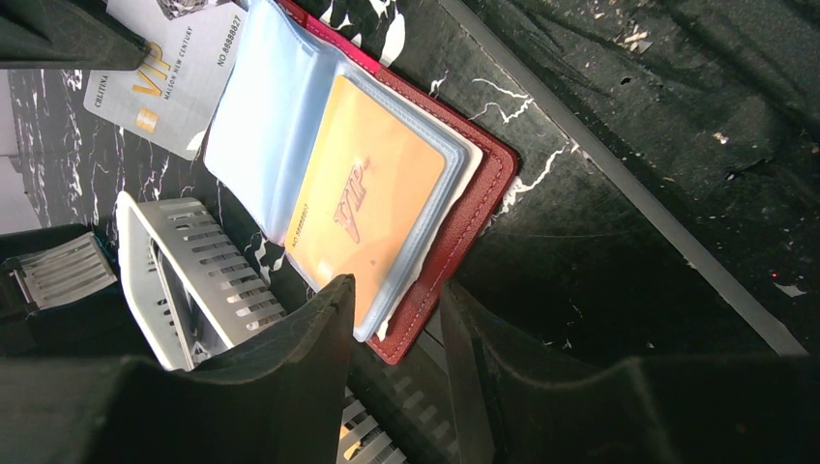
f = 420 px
Out of the gold VIP card at pixel (x=374, y=168) and the white slotted basket at pixel (x=226, y=287), which is farther from where the gripper's fingertips are?
the white slotted basket

Quick check: is the hand left or right of the grey-silver VIP card at pixel (x=158, y=99) in the frame?
right

Up or down in the image: which way must the grey-silver VIP card at pixel (x=158, y=99) move to reach the white slotted basket at pixel (x=226, y=287)?
down

